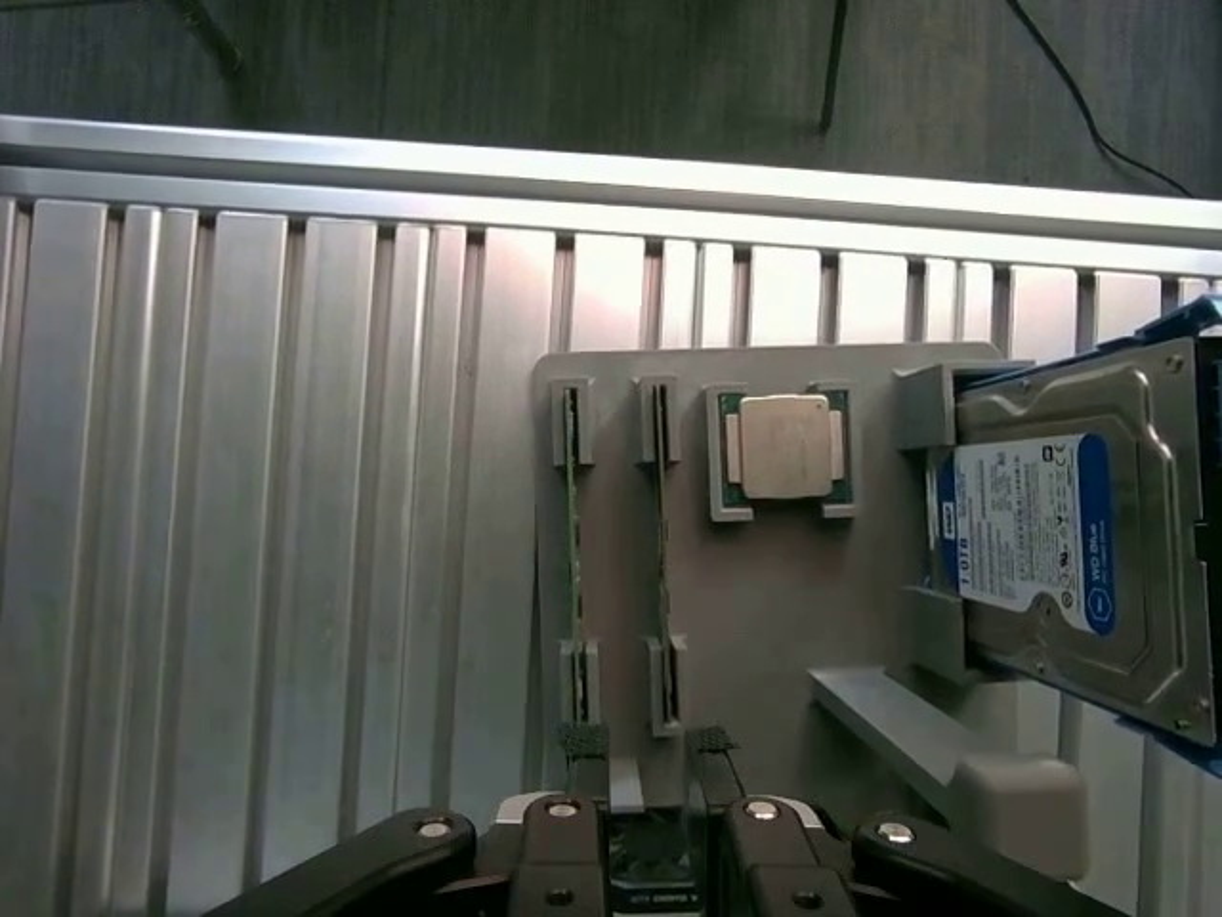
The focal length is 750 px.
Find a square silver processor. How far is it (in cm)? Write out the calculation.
Position in the image: (791, 438)
Endpoints: (739, 446), (841, 446)
Size in the image = 841 - 739 = 102 px
True size ≈ 4.3 cm
Distance = focal length × true size / size in the image = 750 × 4.3 / 102 = 31.6 cm
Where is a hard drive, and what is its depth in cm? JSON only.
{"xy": [1075, 491], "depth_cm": 22.6}
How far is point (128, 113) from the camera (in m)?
1.17
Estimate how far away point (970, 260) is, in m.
0.34
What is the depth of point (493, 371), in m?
0.33
